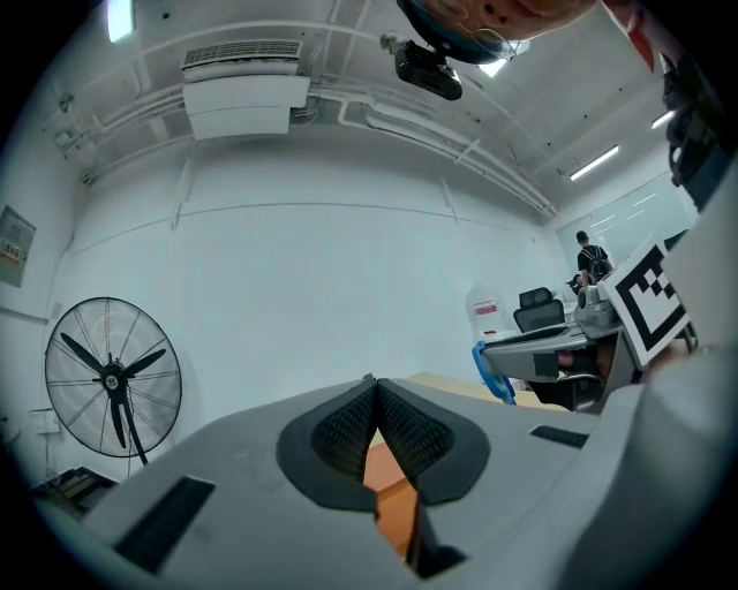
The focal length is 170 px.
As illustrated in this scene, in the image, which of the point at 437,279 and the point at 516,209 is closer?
the point at 437,279

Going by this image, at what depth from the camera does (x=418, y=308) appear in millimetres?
1235

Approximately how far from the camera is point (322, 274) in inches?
41.69

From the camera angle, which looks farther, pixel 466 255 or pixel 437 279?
pixel 466 255

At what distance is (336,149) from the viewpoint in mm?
1396

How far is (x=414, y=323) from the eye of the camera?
1.196 m

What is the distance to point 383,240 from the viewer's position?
50.49 inches

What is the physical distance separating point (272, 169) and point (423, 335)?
5.776 feet

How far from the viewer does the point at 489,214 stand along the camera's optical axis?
2.039 m

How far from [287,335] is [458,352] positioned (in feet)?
4.039

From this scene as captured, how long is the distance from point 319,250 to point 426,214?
1073 mm

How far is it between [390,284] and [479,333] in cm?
87.4

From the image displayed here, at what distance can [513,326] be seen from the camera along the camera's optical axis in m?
1.310

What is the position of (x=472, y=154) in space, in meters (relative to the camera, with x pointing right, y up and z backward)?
(1.111, 1.576, -1.465)

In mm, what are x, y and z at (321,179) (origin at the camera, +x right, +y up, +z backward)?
(-419, 960, -1241)

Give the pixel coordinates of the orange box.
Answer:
(392, 490)

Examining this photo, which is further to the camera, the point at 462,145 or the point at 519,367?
the point at 462,145

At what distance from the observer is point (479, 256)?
1666 mm
